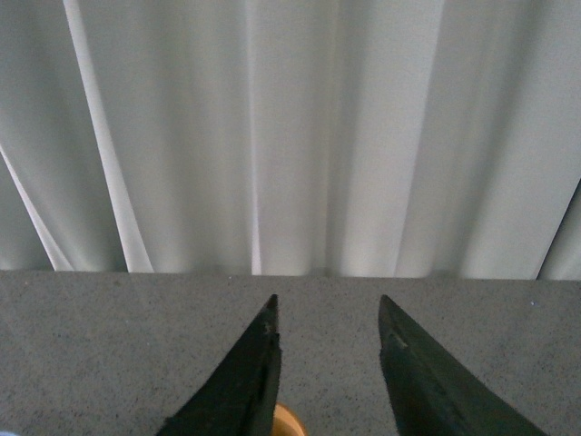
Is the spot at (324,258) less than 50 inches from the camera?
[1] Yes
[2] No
[1]

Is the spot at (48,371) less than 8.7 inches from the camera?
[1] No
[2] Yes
[1]

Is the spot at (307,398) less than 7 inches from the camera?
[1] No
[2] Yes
[1]

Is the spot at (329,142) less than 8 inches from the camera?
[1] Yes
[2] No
[2]

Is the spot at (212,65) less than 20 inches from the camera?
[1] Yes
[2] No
[1]

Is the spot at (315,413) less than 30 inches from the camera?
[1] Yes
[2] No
[1]

